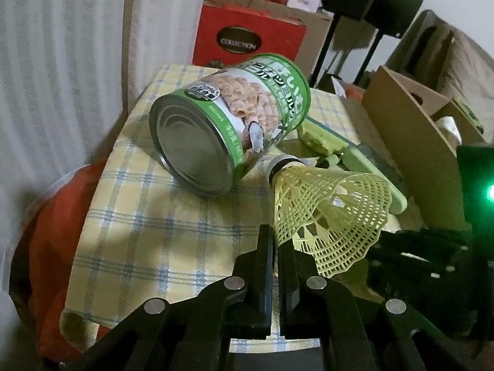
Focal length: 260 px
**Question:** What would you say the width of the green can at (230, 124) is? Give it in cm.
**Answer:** 8.6

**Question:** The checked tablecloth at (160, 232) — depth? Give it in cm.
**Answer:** 19.5

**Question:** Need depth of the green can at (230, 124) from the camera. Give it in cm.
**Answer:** 18.0

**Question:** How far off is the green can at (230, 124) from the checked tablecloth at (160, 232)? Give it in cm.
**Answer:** 10.5

